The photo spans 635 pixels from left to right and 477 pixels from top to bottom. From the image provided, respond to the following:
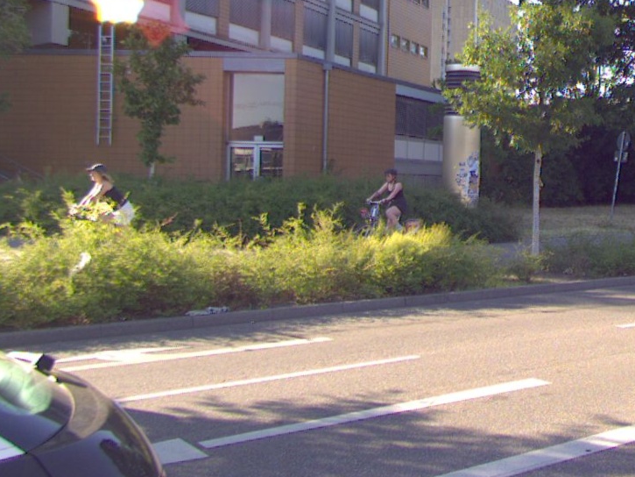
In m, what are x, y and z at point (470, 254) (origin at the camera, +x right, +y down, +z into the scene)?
(2.32, 0.25, 13.02)

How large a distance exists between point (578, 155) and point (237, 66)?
74.5 feet

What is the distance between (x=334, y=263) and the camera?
12.1 m

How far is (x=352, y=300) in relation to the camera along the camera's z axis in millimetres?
11498

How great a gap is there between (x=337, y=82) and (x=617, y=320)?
20061 millimetres

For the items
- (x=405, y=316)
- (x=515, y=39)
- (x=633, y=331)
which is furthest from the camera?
(x=515, y=39)

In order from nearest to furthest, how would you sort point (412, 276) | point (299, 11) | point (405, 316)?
point (405, 316) → point (412, 276) → point (299, 11)

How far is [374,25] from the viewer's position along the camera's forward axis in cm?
5723

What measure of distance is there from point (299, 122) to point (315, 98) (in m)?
1.14

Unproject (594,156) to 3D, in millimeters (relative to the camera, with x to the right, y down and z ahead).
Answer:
(14731, -4187, 44696)

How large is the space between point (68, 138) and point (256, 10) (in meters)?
18.2

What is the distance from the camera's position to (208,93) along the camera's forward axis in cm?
2823

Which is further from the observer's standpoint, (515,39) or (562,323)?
(515,39)

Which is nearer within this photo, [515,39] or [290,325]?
[290,325]

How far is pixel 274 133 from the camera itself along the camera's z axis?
31.0 metres

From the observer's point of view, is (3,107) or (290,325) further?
(3,107)

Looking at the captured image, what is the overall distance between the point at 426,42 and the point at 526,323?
2233 inches

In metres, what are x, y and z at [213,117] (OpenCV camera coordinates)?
(-3.13, -3.66, 28.19)

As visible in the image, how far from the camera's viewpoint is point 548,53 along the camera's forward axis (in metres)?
13.1

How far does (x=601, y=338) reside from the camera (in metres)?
8.77

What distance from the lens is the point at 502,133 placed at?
582 inches

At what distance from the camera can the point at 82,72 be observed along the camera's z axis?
30.0 metres

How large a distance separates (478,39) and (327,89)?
46.3 ft
